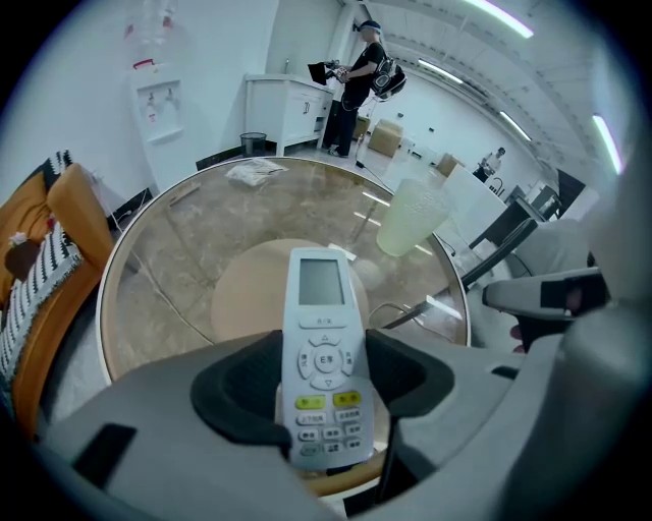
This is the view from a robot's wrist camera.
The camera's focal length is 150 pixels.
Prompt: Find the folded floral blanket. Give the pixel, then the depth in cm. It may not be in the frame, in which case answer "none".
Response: none

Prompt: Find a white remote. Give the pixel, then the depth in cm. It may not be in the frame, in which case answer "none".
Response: [322, 336], 8.9 cm

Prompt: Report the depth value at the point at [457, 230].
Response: ~148.0 cm

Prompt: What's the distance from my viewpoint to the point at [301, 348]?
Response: ~8.3 cm

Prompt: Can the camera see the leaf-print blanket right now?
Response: Nope

